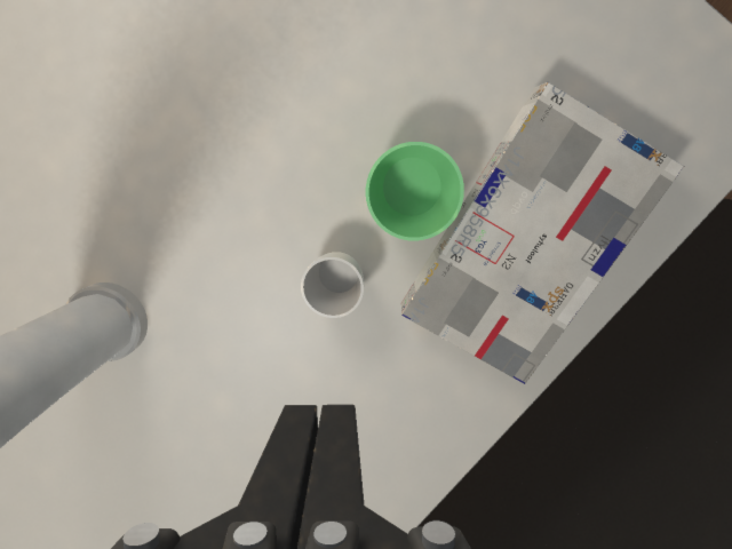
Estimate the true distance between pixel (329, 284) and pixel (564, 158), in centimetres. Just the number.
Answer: 27
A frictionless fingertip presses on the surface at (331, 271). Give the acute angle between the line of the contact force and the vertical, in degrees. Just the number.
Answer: 0
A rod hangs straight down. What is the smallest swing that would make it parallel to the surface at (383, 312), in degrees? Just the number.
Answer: 90
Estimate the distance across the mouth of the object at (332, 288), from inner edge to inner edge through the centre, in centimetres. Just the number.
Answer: 6
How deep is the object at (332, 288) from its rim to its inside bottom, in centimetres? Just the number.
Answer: 6
